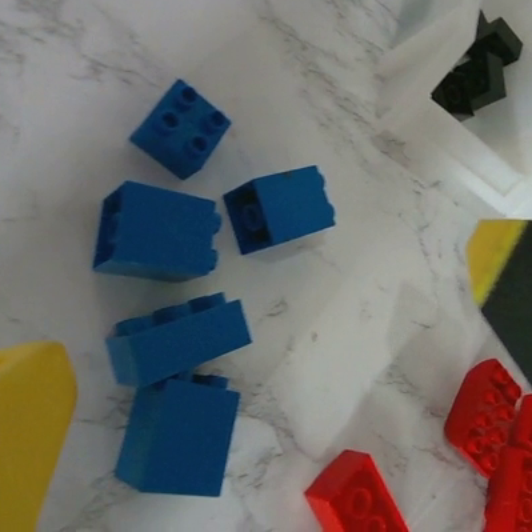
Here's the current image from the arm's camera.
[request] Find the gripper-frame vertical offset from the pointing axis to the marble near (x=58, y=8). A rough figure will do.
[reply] Up by 4 cm
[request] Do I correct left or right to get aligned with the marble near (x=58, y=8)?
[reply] Left
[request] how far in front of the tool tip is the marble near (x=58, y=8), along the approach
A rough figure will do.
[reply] ~17 cm
